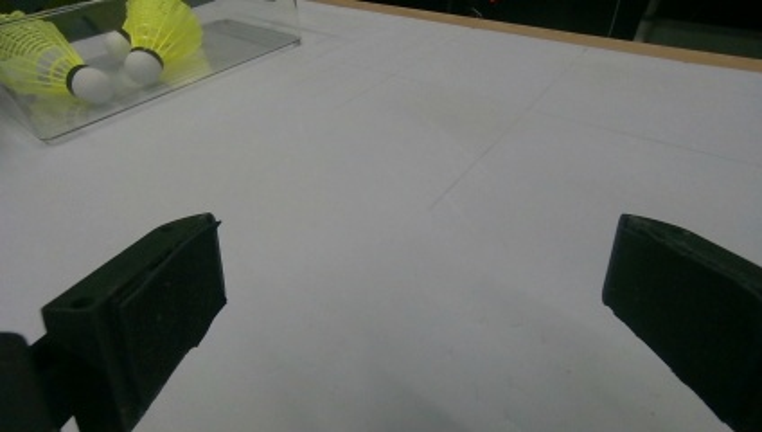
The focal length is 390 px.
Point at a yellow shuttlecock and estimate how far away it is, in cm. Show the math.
Location: (44, 67)
Endpoints: (51, 95), (59, 32)
Span in pixels = √((59 - 51)² + (95 - 32)²) = 64 px
Physical span ≈ 4.3 cm
Distance from the camera = focal length × physical span / span in pixels = 390 × 4.3 / 64 = 26.2 cm
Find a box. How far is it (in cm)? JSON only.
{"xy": [245, 29], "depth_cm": 35.2}
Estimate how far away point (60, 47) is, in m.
0.255
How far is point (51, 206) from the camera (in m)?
0.220
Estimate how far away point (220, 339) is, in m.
0.153
